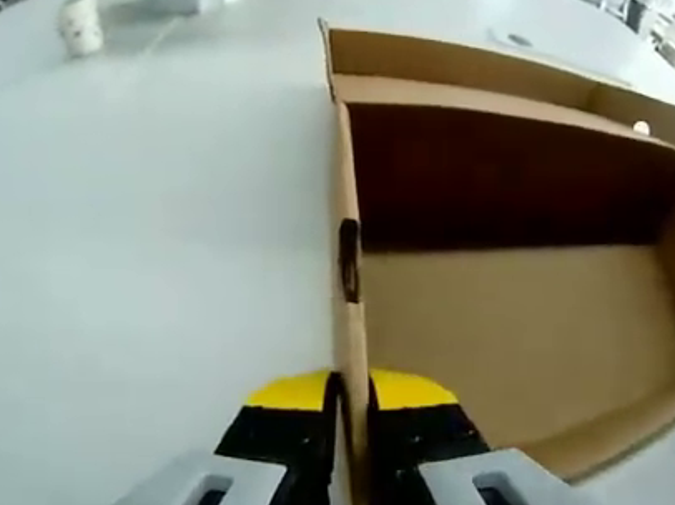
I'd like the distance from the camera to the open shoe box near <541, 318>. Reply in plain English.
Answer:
181mm or so.
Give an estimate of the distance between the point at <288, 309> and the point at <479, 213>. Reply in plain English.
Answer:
It comes to 124mm.
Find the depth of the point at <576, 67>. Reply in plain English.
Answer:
It's roughly 381mm from the lens.
